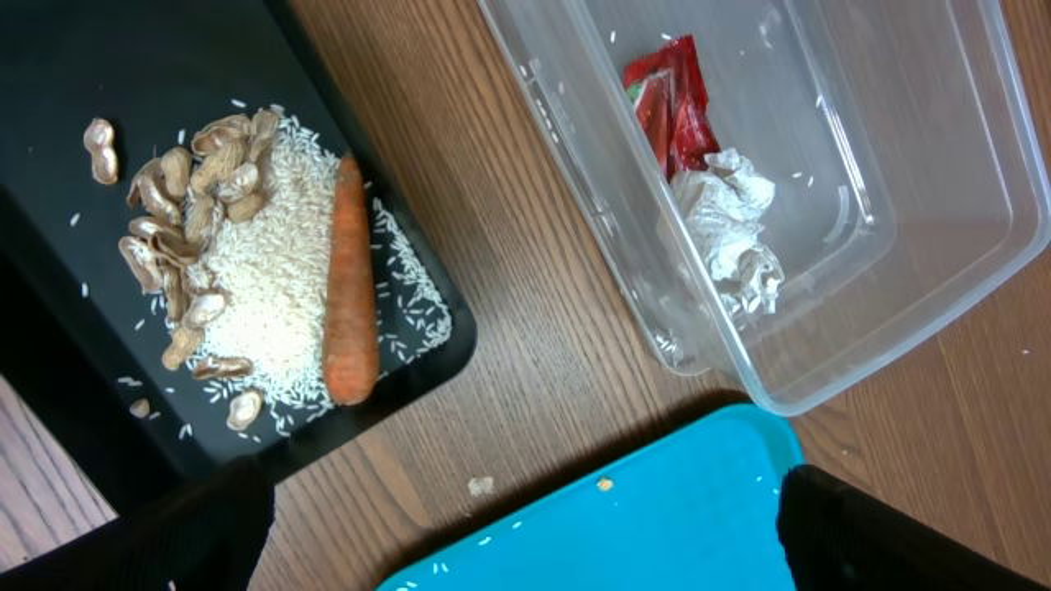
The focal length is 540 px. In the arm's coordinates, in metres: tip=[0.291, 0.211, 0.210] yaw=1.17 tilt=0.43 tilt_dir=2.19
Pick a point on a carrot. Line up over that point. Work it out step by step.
Carrot: at (352, 334)
Spot straight below the gripper: (437, 322)
Error right in the image: about -0.044 m
Error up in the image: about -0.001 m
Image right, in the arm's axes = (cos(yaw), sin(yaw)) = (cos(1.17), sin(1.17)) = (0.390, 0.921)
Image up, in the arm's axes = (-sin(yaw), cos(yaw)) = (-0.921, 0.390)
Move = error right * image right + error up * image up = -0.044 * (0.390, 0.921) + (-0.001) * (-0.921, 0.390) = (-0.016, -0.041) m
New position = tip + move = (0.291, 0.211) + (-0.016, -0.041) = (0.275, 0.170) m
Distance to move = sqrt((-0.016)^2 + (-0.041)^2) = 0.044 m
Lined up to begin with (within 0.02 m)? 0.044 >= 0.02, so no
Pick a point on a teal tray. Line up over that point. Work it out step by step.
Teal tray: at (677, 531)
Spot straight below the gripper: (437, 322)
Error right in the image: about 0.158 m
Error up in the image: about -0.144 m
Image right, in the arm's axes = (cos(yaw), sin(yaw)) = (cos(1.17), sin(1.17)) = (0.390, 0.921)
Image up, in the arm's axes = (-sin(yaw), cos(yaw)) = (-0.921, 0.390)
Move = error right * image right + error up * image up = 0.158 * (0.390, 0.921) + (-0.144) * (-0.921, 0.390) = (0.194, 0.089) m
New position = tip + move = (0.291, 0.211) + (0.194, 0.089) = (0.485, 0.300) m
Distance to move = sqrt(0.194^2 + 0.089^2) = 0.213 m
Lined up to begin with (within 0.02 m)? 0.213 >= 0.02, so no
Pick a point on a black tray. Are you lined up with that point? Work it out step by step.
Black tray: at (137, 63)
Spot straight below the gripper: (437, 322)
Error right in the image: about -0.142 m
Error up in the image: about 0.129 m
Image right, in the arm's axes = (cos(yaw), sin(yaw)) = (cos(1.17), sin(1.17)) = (0.390, 0.921)
Image up, in the arm's axes = (-sin(yaw), cos(yaw)) = (-0.921, 0.390)
Move = error right * image right + error up * image up = -0.142 * (0.390, 0.921) + 0.129 * (-0.921, 0.390) = (-0.174, -0.080) m
New position = tip + move = (0.291, 0.211) + (-0.174, -0.080) = (0.117, 0.131) m
Distance to move = sqrt((-0.174)^2 + (-0.080)^2) = 0.192 m
Lined up (within 0.02 m)? 0.192 >= 0.02, so no
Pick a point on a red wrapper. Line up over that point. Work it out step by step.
Red wrapper: at (662, 74)
Spot straight below the gripper: (437, 322)
Error right in the image: about 0.120 m
Error up in the image: about 0.138 m
Image right, in the arm's axes = (cos(yaw), sin(yaw)) = (cos(1.17), sin(1.17)) = (0.390, 0.921)
Image up, in the arm's axes = (-sin(yaw), cos(yaw)) = (-0.921, 0.390)
Move = error right * image right + error up * image up = 0.120 * (0.390, 0.921) + 0.138 * (-0.921, 0.390) = (-0.080, 0.164) m
New position = tip + move = (0.291, 0.211) + (-0.080, 0.164) = (0.211, 0.375) m
Distance to move = sqrt((-0.080)^2 + 0.164^2) = 0.182 m
Lined up to begin with (within 0.02 m)? 0.182 >= 0.02, so no
